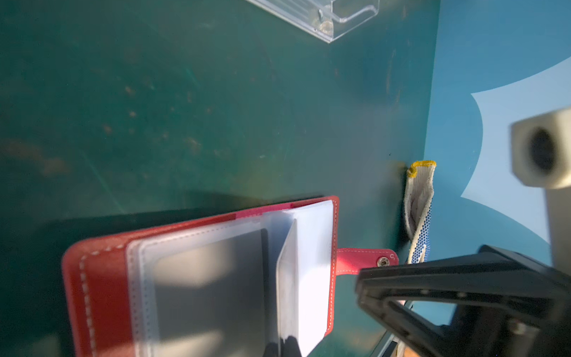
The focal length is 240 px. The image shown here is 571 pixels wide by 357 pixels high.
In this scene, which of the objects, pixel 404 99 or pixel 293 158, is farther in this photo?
pixel 404 99

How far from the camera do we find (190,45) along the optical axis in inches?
3.43

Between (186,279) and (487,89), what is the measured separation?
647mm

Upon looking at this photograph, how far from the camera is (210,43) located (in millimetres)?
94

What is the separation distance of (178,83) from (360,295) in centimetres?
13.8

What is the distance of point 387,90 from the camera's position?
27.7cm

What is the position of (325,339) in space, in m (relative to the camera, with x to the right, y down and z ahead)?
(0.034, 0.125, 0.187)

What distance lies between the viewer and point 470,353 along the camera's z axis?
0.111 meters

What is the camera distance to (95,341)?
0.059 meters

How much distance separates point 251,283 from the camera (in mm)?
103

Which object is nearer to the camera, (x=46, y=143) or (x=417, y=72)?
(x=46, y=143)

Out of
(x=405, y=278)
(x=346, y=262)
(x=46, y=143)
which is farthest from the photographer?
(x=346, y=262)

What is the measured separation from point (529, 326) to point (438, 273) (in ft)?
0.127

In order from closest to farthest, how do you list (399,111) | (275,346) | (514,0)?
1. (275,346)
2. (399,111)
3. (514,0)

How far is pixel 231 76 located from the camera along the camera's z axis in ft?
0.335

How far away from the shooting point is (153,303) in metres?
0.070

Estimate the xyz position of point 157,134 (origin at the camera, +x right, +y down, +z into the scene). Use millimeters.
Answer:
(-42, -13, 79)

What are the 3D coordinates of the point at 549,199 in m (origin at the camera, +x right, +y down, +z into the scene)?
(0.130, 0.010, 0.120)

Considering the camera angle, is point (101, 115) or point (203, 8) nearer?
point (101, 115)

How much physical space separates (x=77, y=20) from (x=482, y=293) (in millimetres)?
184

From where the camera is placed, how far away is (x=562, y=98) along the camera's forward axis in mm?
457

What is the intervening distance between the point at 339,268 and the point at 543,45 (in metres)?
0.598

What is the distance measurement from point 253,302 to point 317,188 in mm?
83
